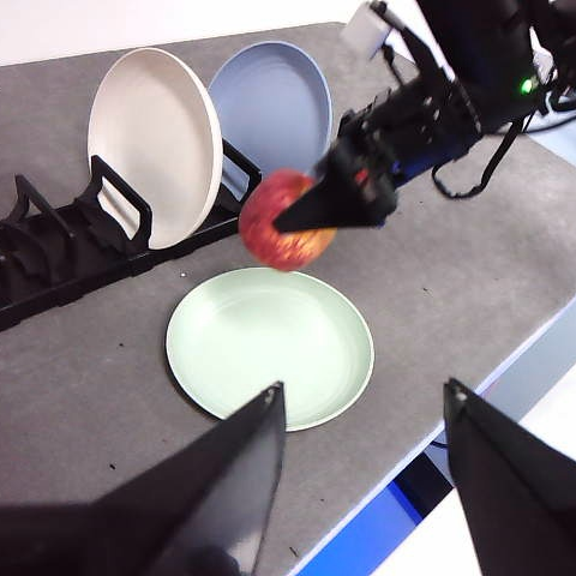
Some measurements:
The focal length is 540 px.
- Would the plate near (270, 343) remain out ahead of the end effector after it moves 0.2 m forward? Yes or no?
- Yes
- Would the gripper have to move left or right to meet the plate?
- Left
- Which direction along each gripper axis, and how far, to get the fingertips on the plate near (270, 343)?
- Left: 0.096 m, down: 0.174 m and forward: 0.384 m
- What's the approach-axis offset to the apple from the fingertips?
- 0.310 m
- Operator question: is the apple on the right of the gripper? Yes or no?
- No
